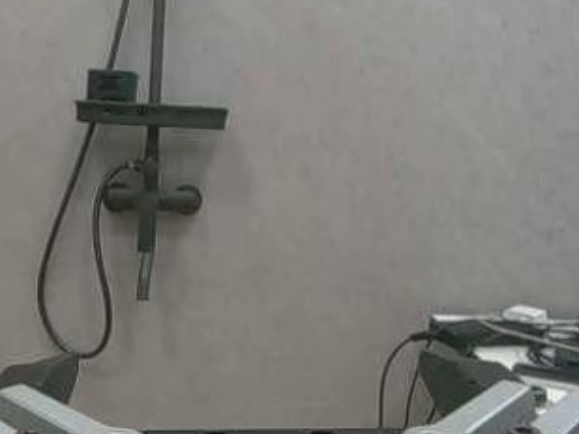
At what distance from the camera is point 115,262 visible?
4.851 ft

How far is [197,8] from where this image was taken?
4.721 feet

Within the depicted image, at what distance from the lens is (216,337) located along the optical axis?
1.523m

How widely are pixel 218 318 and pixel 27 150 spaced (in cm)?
51.8

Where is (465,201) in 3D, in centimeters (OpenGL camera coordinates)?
(35.4, 3.4, -154.2)

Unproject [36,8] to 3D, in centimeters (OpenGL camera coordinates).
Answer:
(-50.0, 41.4, -140.4)

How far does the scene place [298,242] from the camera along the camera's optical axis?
1517 mm

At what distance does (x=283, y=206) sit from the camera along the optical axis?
4.935 feet

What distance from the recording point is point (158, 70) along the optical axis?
1.386 metres

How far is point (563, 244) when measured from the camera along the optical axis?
1.575m

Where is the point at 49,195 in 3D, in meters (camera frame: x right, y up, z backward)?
(-0.485, 0.044, -1.450)

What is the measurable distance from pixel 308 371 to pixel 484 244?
0.446 meters

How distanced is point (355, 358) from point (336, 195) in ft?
1.123

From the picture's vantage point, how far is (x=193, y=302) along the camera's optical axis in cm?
150.9

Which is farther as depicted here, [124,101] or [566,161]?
[566,161]

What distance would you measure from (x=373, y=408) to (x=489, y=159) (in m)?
0.566

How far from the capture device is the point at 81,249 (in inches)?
57.87

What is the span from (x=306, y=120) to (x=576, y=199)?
0.576 metres

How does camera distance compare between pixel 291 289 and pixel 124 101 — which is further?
pixel 291 289

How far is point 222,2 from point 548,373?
2.912 ft
